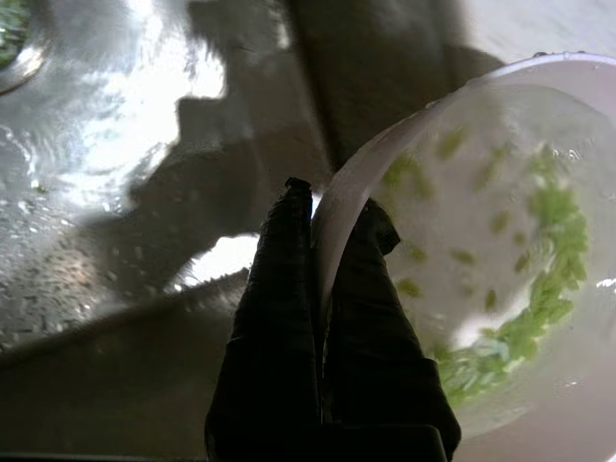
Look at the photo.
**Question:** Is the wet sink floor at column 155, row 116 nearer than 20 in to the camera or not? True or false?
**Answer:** true

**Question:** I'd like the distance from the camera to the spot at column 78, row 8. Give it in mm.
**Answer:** Its depth is about 332 mm.

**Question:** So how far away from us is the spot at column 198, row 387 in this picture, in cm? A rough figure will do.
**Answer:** Looks like 42 cm.

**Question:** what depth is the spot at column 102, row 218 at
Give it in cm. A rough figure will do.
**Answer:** Estimated at 38 cm.

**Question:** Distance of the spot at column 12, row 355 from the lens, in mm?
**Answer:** Maybe 385 mm.

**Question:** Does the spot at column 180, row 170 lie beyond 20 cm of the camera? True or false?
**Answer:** true

